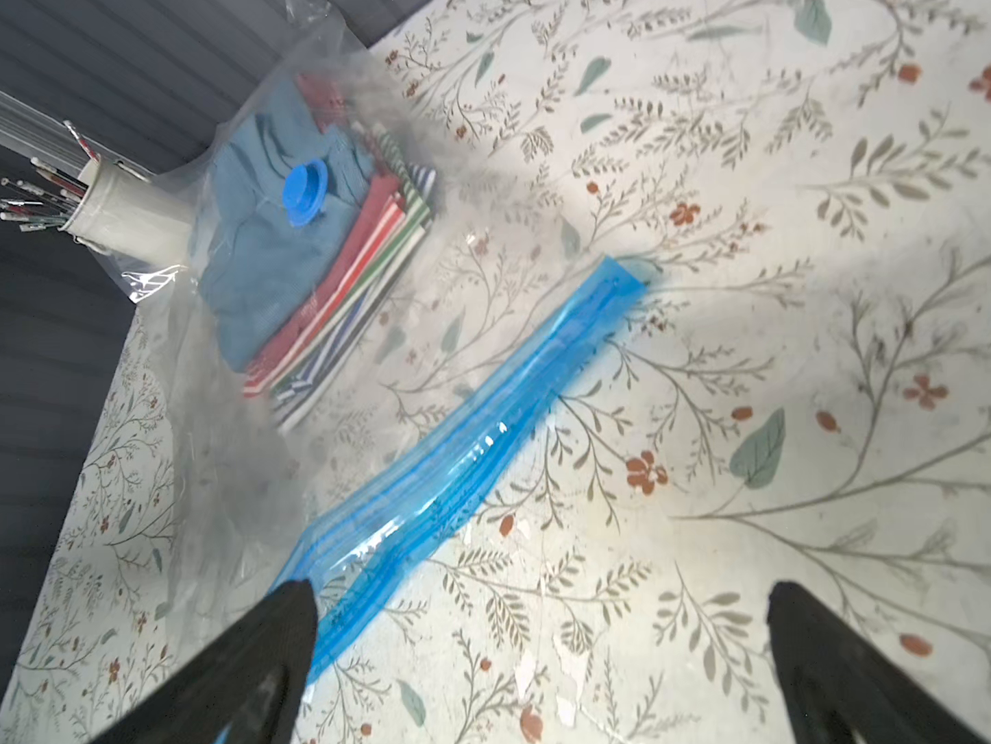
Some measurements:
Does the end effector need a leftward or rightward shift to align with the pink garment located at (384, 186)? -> Left, judging by the image.
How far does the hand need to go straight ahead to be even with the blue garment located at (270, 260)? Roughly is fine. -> Around 11in to go.
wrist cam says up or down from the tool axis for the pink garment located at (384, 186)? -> Move up in the image.
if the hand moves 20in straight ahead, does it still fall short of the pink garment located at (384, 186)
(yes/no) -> No.
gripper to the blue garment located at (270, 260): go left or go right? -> It's left for the blue garment located at (270, 260).
